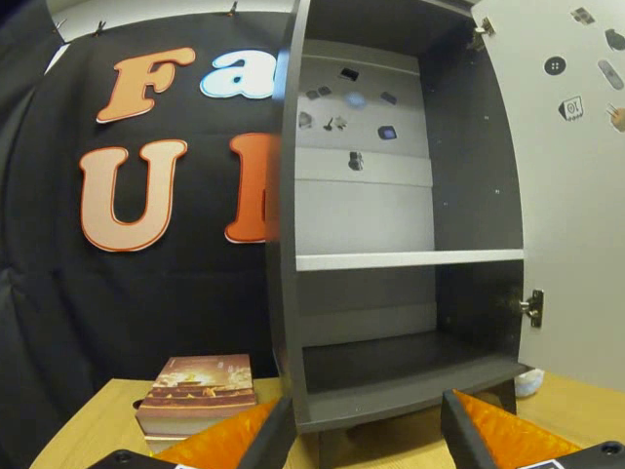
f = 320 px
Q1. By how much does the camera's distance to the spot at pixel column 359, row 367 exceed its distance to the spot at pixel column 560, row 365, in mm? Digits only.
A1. 163

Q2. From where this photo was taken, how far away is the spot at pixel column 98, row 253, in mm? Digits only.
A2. 653

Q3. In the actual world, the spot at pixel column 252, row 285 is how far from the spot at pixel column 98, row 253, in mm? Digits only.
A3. 414

